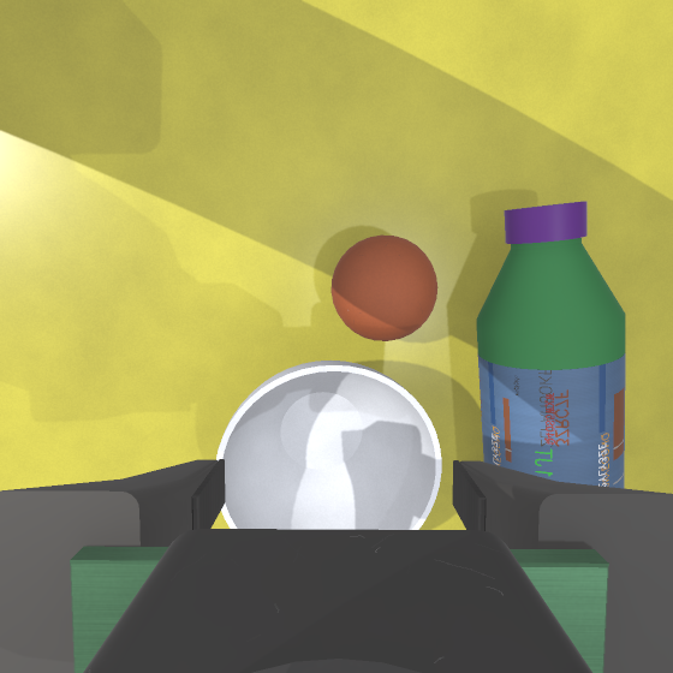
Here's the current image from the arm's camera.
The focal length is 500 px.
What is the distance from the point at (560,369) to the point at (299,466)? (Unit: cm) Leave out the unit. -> 12
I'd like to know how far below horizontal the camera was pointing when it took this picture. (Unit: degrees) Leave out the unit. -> 77
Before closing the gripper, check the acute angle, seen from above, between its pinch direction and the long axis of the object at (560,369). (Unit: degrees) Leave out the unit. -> 83
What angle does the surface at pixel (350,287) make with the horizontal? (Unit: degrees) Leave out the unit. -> 49
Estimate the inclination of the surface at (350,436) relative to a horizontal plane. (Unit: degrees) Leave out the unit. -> 0
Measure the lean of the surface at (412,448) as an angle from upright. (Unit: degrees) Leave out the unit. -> 23
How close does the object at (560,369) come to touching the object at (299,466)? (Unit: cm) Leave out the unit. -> 3
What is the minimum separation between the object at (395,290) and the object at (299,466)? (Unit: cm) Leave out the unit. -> 1
